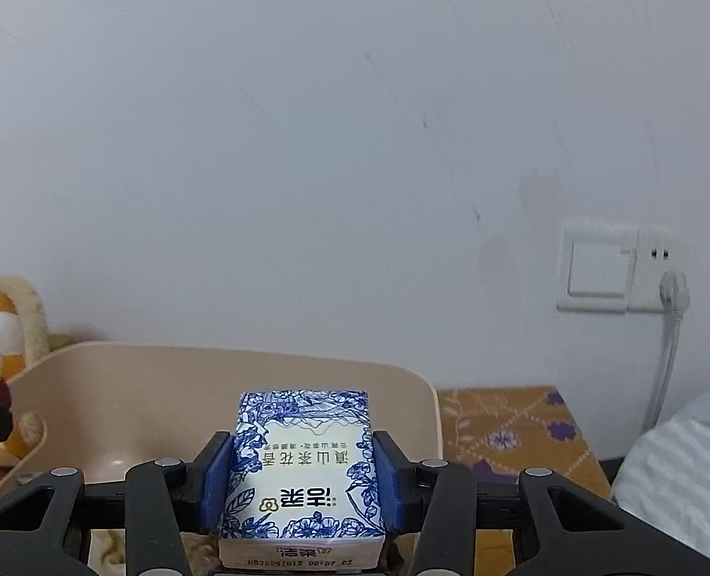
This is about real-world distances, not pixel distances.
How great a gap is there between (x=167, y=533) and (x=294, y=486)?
0.184ft

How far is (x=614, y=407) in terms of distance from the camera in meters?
0.49

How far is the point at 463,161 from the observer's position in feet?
1.35

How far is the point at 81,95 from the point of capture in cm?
38.9

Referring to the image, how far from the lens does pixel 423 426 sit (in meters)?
0.26

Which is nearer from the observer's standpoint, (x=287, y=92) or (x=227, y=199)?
(x=287, y=92)

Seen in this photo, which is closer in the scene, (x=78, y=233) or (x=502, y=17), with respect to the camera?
(x=502, y=17)

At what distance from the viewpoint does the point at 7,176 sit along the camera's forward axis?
16.27 inches

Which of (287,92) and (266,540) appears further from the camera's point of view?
(287,92)

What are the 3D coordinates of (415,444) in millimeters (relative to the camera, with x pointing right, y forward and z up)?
(37, 272, -94)

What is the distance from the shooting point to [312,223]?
43.4cm

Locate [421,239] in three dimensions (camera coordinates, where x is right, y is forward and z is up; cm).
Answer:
(6.2, 43.7, 4.6)

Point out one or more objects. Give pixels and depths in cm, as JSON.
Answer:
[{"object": "blue-and-white tissue pack", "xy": [301, 472], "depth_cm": 12.0}, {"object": "plug", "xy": [673, 290], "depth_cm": 42.2}, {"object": "beige container", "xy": [154, 390], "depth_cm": 33.5}]

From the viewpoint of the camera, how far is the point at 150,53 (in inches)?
14.91

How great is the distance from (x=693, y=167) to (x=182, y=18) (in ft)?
1.74

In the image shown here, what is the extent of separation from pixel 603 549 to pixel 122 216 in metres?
0.47

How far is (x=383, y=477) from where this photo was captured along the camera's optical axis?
0.11 metres

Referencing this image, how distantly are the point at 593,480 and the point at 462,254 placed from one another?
237mm
